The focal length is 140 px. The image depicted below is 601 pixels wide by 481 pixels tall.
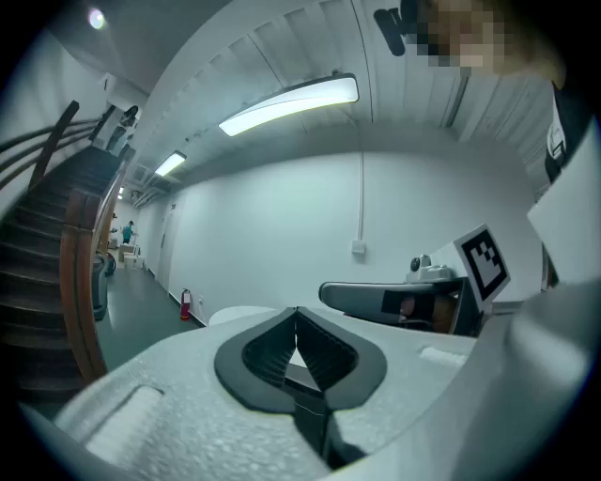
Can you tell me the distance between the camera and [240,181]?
1713 millimetres

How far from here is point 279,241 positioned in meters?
1.294

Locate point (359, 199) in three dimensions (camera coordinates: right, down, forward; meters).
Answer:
(0.477, -0.319, 1.076)

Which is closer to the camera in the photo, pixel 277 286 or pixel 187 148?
pixel 277 286

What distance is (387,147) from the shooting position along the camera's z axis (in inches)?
41.36

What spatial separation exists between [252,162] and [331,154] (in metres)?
1.060

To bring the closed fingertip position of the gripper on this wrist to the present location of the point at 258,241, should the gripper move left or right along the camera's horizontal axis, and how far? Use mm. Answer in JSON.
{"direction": "left", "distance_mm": 427}

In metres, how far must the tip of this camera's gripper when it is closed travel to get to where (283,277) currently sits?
1.148

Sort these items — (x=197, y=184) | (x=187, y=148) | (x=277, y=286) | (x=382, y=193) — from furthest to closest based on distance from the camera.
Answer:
(x=197, y=184)
(x=187, y=148)
(x=277, y=286)
(x=382, y=193)

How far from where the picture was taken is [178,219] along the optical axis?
2374 mm

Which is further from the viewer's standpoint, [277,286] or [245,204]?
[245,204]

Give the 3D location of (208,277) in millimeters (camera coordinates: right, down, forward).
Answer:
(-1200, 510, 1638)

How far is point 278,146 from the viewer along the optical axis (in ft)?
5.153

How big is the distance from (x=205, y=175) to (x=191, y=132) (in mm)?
868

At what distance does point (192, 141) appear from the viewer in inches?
64.37

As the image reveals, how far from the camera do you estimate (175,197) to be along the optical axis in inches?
108.32

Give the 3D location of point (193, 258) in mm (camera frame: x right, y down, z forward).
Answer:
(-1631, 306, 1864)

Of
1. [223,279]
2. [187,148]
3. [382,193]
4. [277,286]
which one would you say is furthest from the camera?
[187,148]

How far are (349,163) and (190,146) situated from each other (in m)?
2.493

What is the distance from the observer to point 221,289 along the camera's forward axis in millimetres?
1508

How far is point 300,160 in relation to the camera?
138.5 cm

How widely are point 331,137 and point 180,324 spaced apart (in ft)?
10.332

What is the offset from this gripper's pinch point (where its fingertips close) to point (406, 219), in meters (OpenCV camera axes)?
(0.781, -0.199, 0.798)

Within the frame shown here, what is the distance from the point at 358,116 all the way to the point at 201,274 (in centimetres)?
271.7

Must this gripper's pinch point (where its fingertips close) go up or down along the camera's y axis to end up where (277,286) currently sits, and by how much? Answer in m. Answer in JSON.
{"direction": "down", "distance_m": 0.368}

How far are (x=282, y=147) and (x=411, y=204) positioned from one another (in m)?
1.502

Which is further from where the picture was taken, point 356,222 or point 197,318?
point 197,318
